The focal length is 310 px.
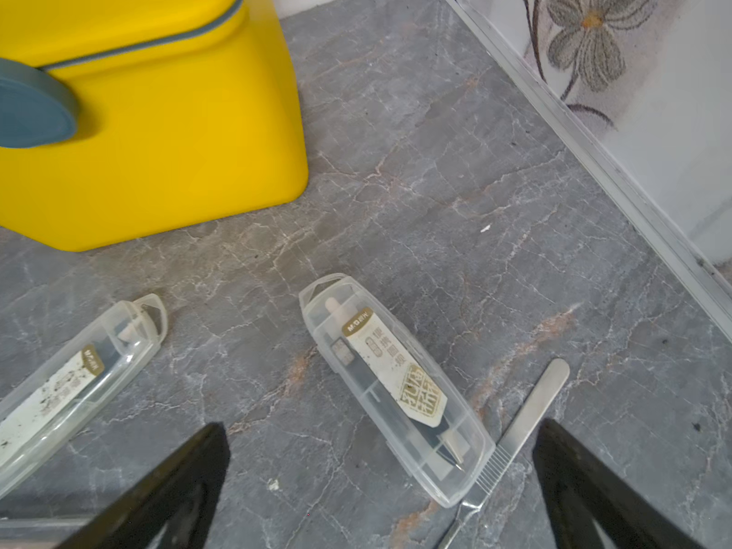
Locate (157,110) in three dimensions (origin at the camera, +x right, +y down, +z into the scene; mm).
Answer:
(-98, -72, 147)

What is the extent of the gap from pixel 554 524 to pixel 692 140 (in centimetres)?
28.7

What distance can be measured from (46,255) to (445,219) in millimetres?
316

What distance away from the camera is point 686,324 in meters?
0.180

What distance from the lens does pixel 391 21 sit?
32.1 cm

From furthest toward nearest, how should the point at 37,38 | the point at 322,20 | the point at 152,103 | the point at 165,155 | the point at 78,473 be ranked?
1. the point at 322,20
2. the point at 78,473
3. the point at 165,155
4. the point at 152,103
5. the point at 37,38

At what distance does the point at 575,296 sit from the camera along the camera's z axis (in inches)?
7.64

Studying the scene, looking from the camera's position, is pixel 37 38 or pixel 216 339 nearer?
pixel 37 38

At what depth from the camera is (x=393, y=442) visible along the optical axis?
0.562 ft

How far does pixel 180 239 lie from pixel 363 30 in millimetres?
267

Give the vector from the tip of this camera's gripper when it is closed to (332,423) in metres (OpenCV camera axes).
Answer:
(-0.023, 0.034, 0.089)

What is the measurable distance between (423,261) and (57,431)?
241mm

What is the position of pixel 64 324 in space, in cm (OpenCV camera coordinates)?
(-21.7, 3.3, 23.0)

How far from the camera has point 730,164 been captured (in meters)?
0.208

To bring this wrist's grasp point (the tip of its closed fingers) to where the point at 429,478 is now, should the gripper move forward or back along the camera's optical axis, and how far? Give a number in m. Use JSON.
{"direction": "forward", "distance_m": 0.064}

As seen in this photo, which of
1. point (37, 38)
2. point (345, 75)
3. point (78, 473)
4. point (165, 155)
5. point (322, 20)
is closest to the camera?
point (37, 38)

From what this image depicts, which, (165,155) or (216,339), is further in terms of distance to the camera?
(216,339)

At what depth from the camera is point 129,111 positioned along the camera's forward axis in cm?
14.5

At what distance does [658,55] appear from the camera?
225 millimetres

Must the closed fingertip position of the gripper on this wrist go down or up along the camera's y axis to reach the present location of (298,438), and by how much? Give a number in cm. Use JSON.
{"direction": "down", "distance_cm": 4.1}

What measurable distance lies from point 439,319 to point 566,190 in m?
0.134

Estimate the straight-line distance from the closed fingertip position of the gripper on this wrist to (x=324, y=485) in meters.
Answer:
0.102

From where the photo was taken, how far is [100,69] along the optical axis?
0.127 meters

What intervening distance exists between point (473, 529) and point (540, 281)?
13.8 centimetres

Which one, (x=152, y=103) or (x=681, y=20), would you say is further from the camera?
(x=681, y=20)

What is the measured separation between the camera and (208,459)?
9.2cm

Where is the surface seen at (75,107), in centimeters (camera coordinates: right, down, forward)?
(-12.3, -6.6, 13.3)
